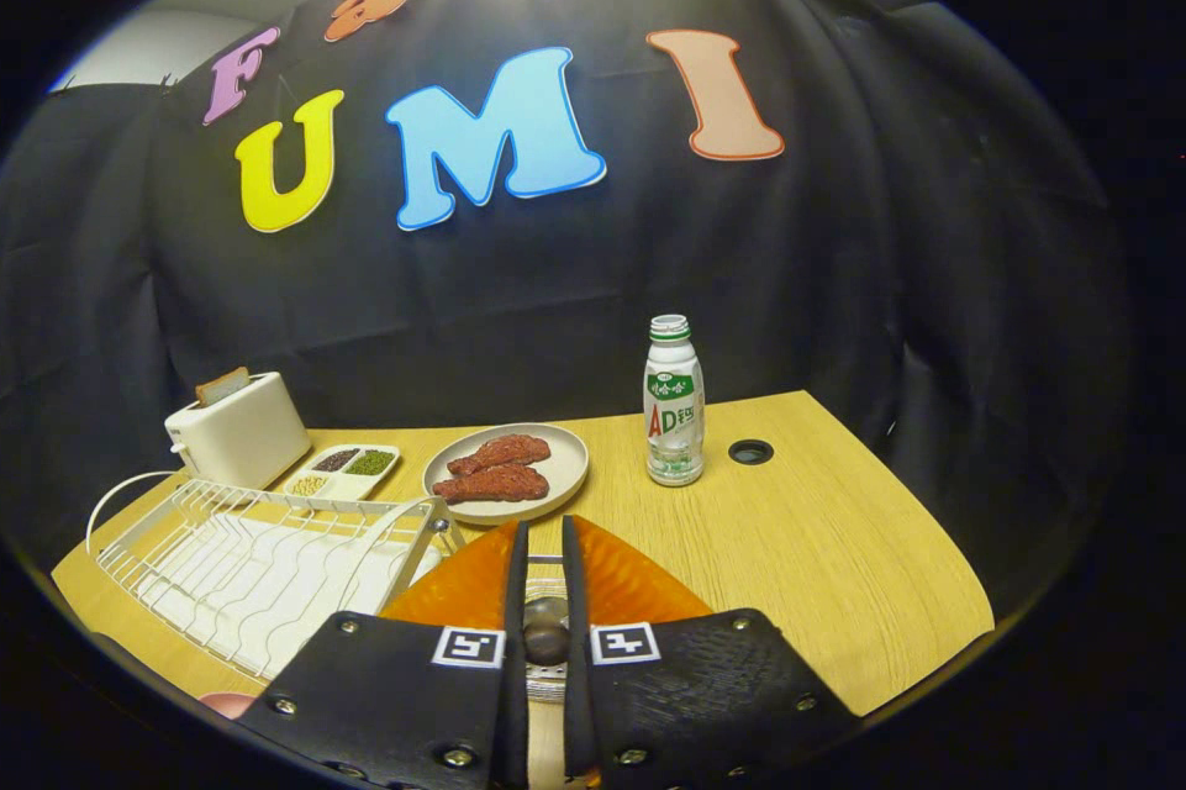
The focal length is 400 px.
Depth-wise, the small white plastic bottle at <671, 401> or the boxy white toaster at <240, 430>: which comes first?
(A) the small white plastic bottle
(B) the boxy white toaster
A
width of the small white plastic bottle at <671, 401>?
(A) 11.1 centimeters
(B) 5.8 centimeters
B
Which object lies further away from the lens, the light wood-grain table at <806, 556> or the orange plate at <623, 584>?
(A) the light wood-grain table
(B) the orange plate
A
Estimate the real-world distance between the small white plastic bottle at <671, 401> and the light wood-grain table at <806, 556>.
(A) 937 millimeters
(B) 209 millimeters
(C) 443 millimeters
B
